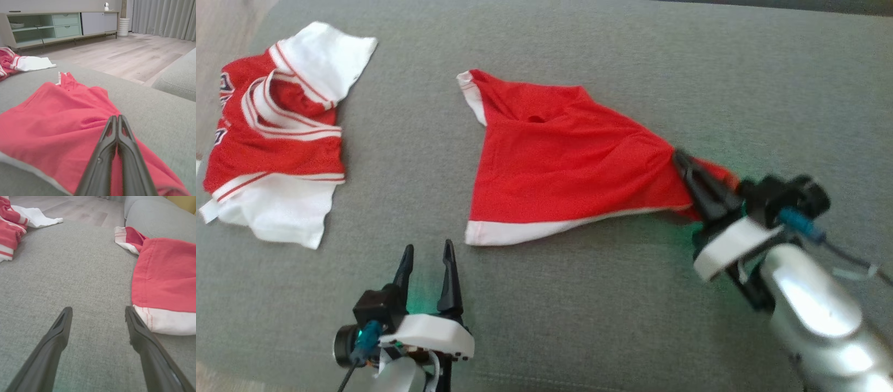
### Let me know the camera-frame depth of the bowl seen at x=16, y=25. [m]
1.76 m.

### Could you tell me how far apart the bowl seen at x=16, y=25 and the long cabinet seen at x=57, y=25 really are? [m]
0.49 m.

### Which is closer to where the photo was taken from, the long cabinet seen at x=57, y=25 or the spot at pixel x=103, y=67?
The spot at pixel x=103, y=67.

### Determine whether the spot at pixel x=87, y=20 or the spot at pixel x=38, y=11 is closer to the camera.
The spot at pixel x=38, y=11.

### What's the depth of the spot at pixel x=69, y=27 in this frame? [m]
2.13 m.

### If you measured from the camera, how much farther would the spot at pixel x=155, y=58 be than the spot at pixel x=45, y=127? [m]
1.56 m.

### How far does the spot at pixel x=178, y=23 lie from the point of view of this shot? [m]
2.87 m.

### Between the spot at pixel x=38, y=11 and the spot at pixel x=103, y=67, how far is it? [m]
1.13 m.

